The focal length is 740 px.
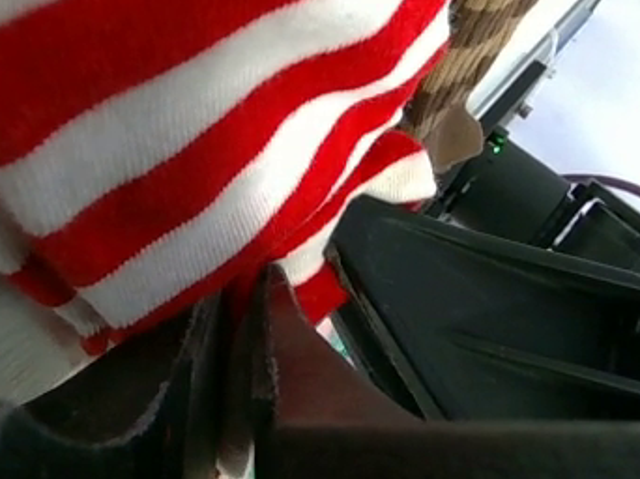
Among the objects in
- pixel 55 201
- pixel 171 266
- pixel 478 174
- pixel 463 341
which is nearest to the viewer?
pixel 55 201

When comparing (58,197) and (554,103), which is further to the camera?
(554,103)

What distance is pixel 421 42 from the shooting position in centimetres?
10.3

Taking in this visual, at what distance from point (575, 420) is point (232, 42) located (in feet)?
0.411

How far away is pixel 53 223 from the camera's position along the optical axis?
0.075 metres

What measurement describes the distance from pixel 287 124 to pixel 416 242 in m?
0.076

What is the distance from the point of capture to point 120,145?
2.84 inches

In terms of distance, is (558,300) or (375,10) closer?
(375,10)

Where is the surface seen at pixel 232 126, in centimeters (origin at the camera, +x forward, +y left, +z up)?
(8.1, 1.0, 1.3)

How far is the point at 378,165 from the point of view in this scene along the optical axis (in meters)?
0.156

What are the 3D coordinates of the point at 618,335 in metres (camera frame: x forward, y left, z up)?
(0.174, -0.068, -0.022)

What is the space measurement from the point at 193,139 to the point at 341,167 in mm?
45

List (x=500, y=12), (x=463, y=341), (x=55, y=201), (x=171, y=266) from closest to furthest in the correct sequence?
1. (x=55, y=201)
2. (x=171, y=266)
3. (x=463, y=341)
4. (x=500, y=12)

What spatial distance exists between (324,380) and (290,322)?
0.019m

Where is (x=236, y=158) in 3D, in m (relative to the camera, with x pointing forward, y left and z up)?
(0.086, 0.010, 0.010)

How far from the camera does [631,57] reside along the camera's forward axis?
67.7 centimetres

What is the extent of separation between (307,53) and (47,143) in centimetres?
3.1

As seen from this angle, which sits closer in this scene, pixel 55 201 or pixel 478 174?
pixel 55 201

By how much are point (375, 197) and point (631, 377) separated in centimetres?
7.0

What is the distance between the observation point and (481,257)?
0.543 ft

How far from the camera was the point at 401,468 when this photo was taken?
0.034 metres

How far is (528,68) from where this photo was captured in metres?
0.501

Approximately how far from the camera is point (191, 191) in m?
0.085
